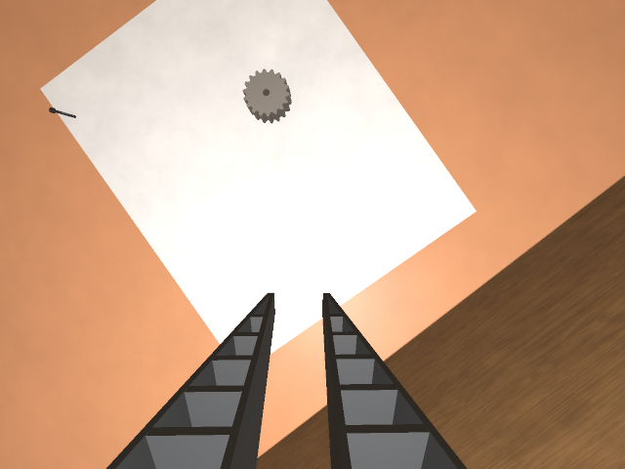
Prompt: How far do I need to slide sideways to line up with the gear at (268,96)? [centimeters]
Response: left 3.5 centimeters

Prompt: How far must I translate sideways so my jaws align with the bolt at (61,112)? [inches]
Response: left 10.3 inches

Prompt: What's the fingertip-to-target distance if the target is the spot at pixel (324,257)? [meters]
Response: 0.186 meters

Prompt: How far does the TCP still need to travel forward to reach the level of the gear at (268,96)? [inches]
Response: 8.5 inches

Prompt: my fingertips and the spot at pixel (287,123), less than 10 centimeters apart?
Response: nope

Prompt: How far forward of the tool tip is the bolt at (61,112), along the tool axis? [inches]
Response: 9.4 inches

